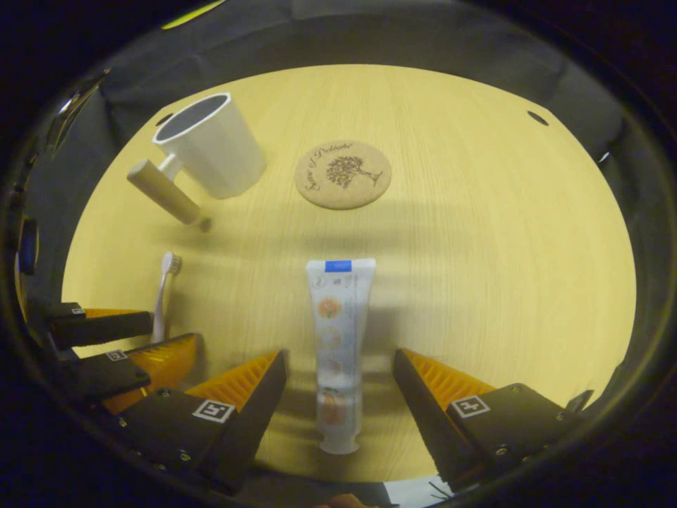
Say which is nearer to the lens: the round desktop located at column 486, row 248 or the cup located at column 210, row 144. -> cup
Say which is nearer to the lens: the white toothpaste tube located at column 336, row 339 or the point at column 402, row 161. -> white toothpaste tube located at column 336, row 339
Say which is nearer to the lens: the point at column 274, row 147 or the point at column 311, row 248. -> point at column 311, row 248
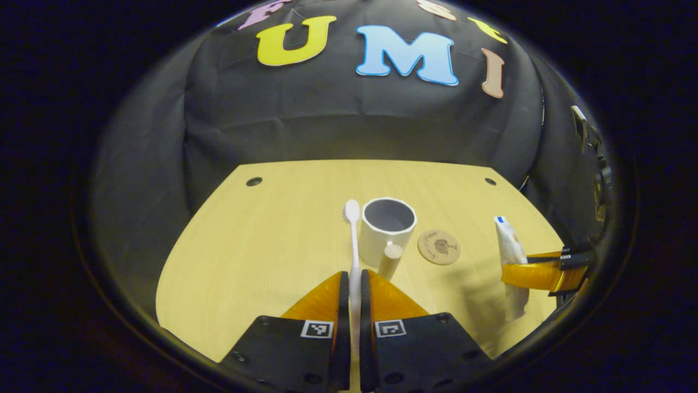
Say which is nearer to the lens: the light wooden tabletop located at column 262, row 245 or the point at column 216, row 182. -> light wooden tabletop located at column 262, row 245
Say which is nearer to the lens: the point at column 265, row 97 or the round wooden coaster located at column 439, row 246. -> round wooden coaster located at column 439, row 246
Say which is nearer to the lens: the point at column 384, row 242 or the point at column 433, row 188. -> point at column 384, row 242
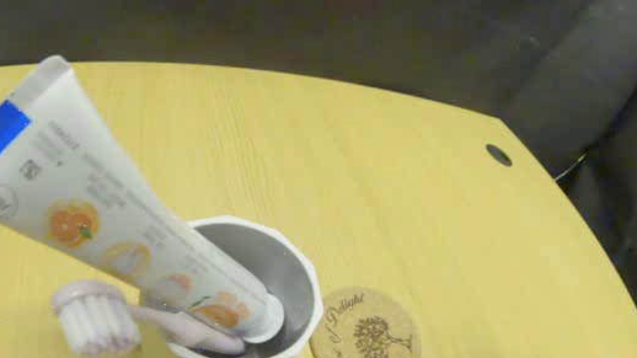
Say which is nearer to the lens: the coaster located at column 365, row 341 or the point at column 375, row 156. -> coaster located at column 365, row 341
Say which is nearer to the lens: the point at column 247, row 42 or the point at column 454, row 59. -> point at column 247, row 42
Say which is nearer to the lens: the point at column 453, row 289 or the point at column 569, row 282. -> point at column 453, row 289
